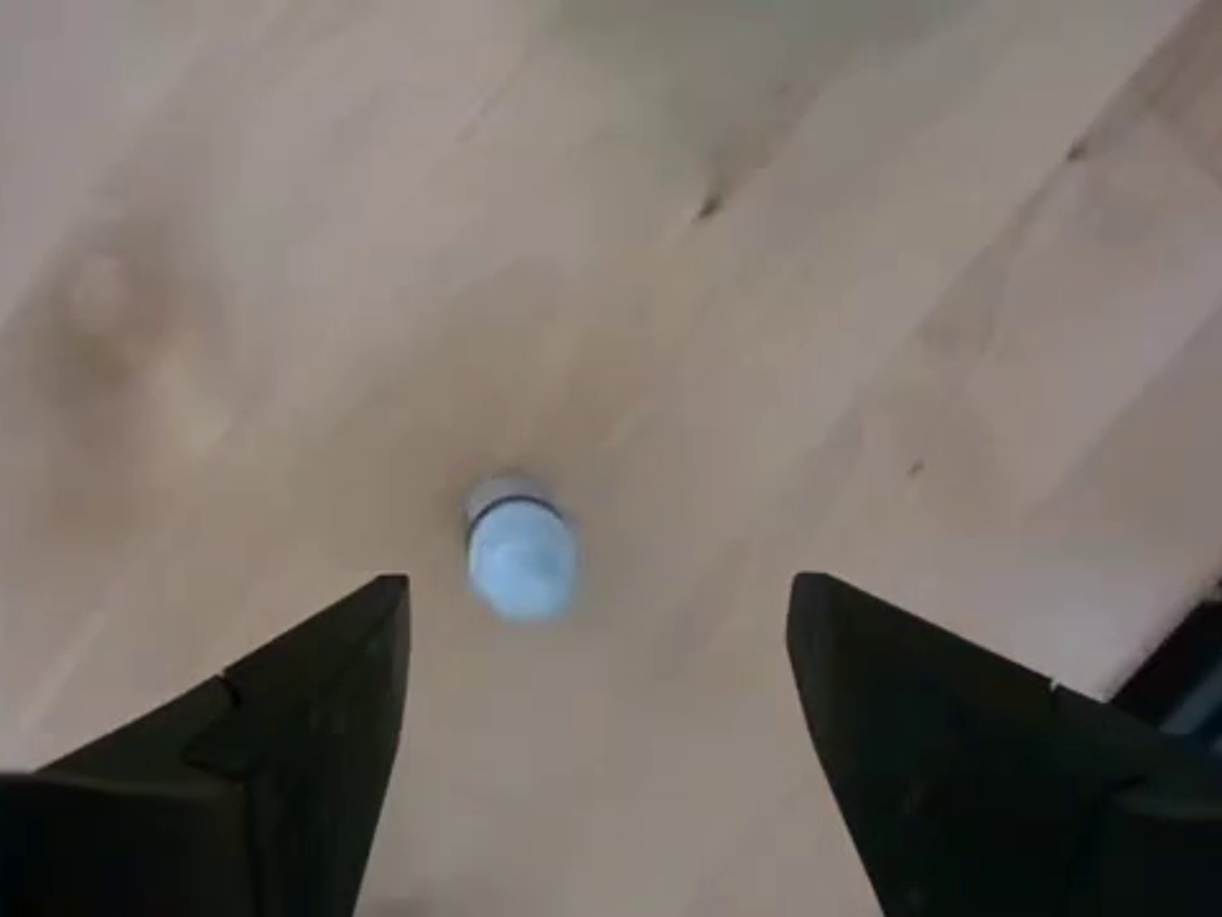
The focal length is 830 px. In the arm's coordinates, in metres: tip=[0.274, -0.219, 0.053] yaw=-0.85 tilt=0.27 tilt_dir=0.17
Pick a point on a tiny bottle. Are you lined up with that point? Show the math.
Tiny bottle: pixel (518, 554)
Spot straight below the gripper: (535, 561)
Error right in the image ≈ -0.003 m
Error up in the image ≈ 0.001 m
Image right, in the arm's axes = (cos(yaw), sin(yaw)) = (cos(-0.85), sin(-0.85)) = (0.660, -0.751)
Image up, in the arm's axes = (-sin(yaw), cos(yaw)) = (0.751, 0.660)
Move = error right × image right + error up × image up = -0.003 × (0.660, -0.751) + 0.001 × (0.751, 0.660) = (-0.001, 0.003) m
New position = tip + move = (0.274, -0.219) + (-0.001, 0.003) = (0.273, -0.216) m
Distance to move = √((-0.001)² + 0.003²) = 0.003 m
Lined up (within 0.02 m)? 0.003 < 0.02, so yes
